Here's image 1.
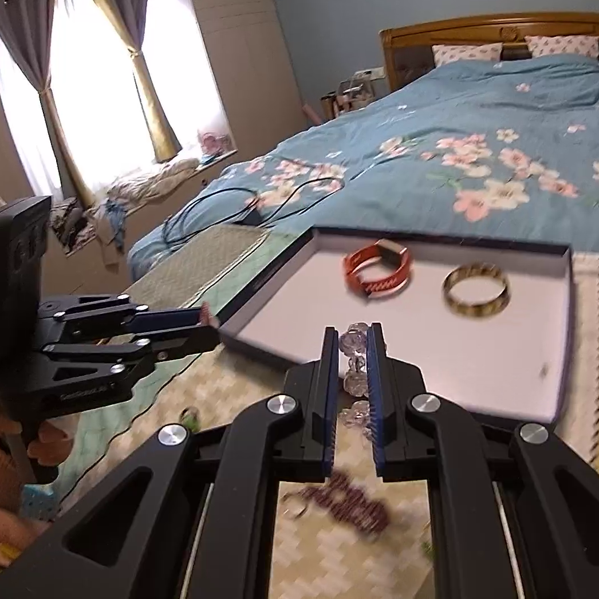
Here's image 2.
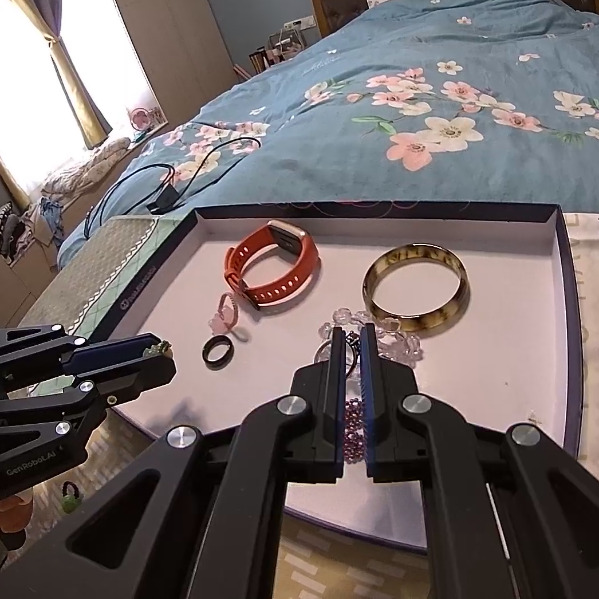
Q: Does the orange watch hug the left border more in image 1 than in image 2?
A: No.
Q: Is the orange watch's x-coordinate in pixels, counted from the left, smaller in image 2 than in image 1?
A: Yes.
